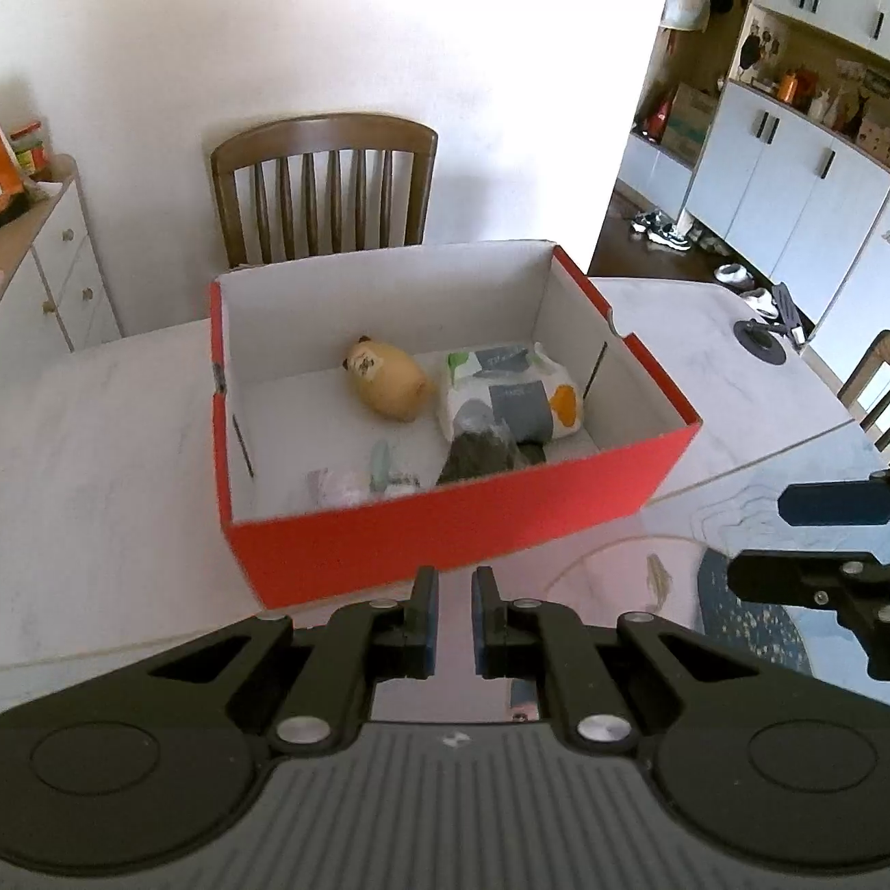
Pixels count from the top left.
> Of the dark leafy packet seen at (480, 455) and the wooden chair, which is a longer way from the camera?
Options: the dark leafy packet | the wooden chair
the wooden chair
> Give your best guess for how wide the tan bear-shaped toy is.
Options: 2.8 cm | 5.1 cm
5.1 cm
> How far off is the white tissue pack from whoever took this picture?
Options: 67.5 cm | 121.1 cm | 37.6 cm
37.6 cm
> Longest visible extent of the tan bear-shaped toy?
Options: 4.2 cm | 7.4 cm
7.4 cm
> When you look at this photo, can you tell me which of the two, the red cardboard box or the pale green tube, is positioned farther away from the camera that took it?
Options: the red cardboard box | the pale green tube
the pale green tube
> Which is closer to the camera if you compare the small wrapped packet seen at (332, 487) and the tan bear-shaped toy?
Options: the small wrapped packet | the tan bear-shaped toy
the small wrapped packet
